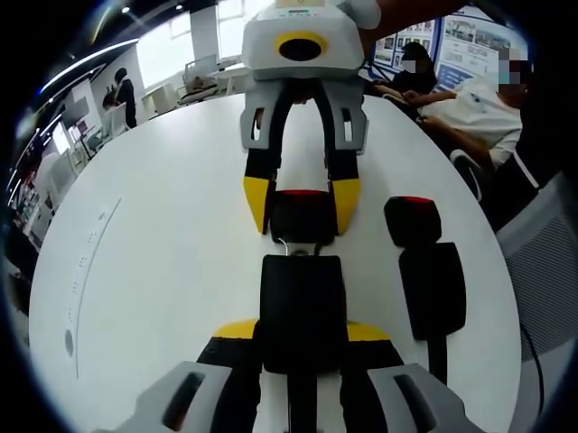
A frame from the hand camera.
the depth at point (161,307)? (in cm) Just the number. 12.4
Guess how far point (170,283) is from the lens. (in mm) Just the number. 136
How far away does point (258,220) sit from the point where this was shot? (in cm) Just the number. 15.8
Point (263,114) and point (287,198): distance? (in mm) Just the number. 73
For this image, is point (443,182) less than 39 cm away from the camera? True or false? true
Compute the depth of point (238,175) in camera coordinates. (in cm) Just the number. 21.2
